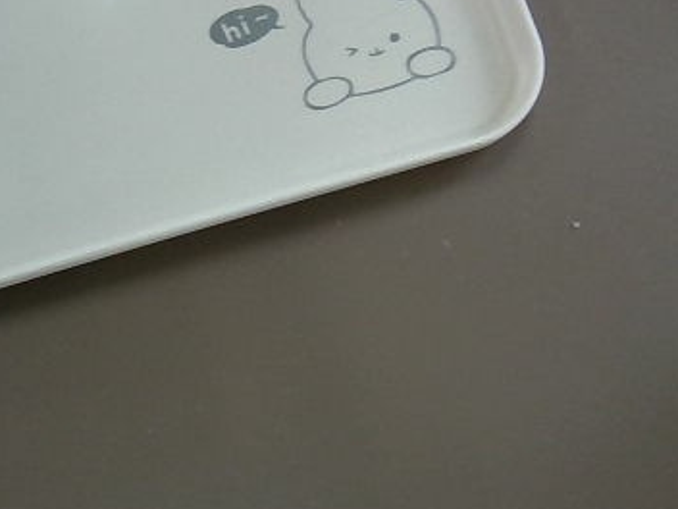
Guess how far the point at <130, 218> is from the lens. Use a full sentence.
The point at <130, 218> has a depth from the camera of 33.8 centimeters.
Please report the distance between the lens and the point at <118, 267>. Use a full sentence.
The distance between the lens and the point at <118, 267> is 33.6 centimeters.
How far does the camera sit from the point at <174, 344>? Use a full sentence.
The camera's distance to the point at <174, 344> comes out to 32.7 centimeters.
